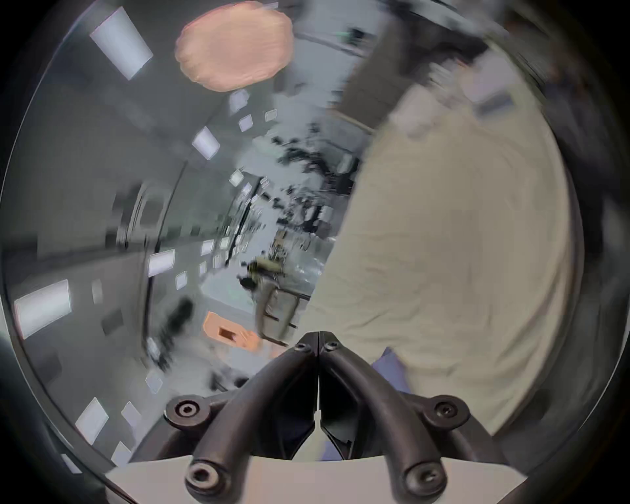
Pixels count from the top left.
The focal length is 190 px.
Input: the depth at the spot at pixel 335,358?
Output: 0.08 m.
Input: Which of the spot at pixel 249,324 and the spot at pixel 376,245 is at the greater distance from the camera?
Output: The spot at pixel 249,324.
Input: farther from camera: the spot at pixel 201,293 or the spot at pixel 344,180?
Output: The spot at pixel 201,293.
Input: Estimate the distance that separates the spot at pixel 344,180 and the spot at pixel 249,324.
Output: 6.72 m.
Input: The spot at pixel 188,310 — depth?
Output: 6.29 m.
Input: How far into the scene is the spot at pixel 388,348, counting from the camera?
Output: 0.42 m.
